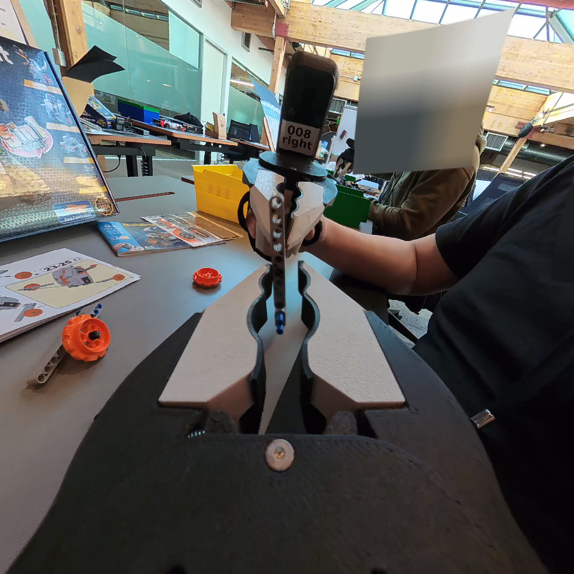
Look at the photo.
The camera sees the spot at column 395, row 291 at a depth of 16 in.
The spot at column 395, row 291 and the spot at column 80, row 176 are 21 in apart.
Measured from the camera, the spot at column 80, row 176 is 14 in away.
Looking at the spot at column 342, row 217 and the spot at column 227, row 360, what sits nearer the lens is the spot at column 227, row 360.
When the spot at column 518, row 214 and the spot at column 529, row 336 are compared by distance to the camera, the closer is the spot at column 529, row 336.
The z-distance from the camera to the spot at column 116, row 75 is 149 in.
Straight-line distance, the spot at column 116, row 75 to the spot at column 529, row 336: 225 in.
